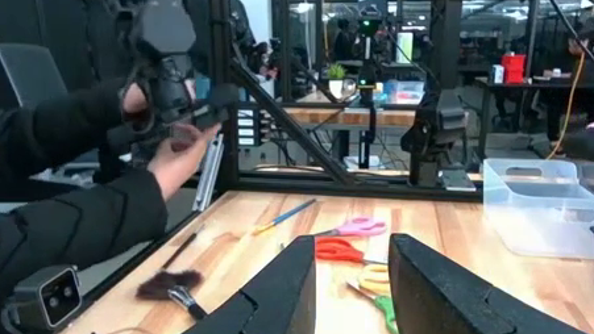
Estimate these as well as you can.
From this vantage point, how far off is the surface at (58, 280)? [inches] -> 15.9
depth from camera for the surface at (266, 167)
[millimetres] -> 912
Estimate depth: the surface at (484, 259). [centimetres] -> 52.2
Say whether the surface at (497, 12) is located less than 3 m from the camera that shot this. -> nope
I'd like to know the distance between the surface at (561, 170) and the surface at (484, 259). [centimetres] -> 24.9
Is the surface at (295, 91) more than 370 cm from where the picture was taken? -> nope
